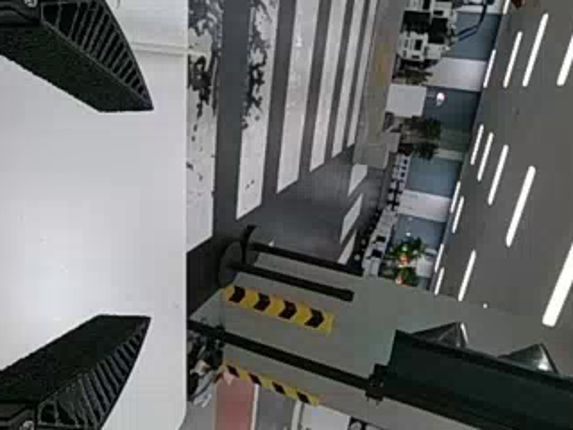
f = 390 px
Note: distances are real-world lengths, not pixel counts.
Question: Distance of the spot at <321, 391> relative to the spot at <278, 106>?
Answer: 82.5 inches.

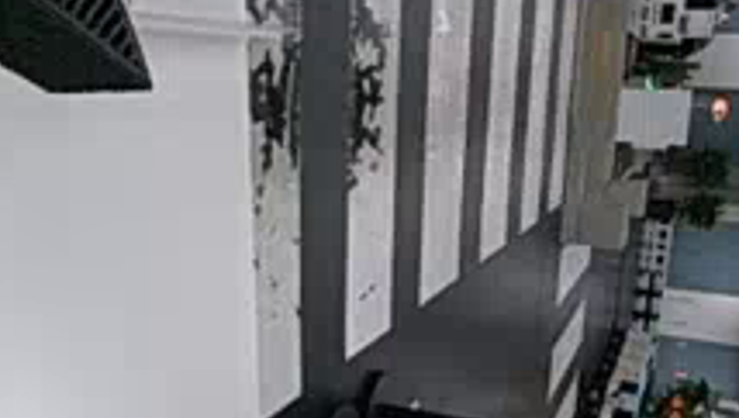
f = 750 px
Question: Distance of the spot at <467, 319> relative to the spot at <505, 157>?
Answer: 40.4 inches.

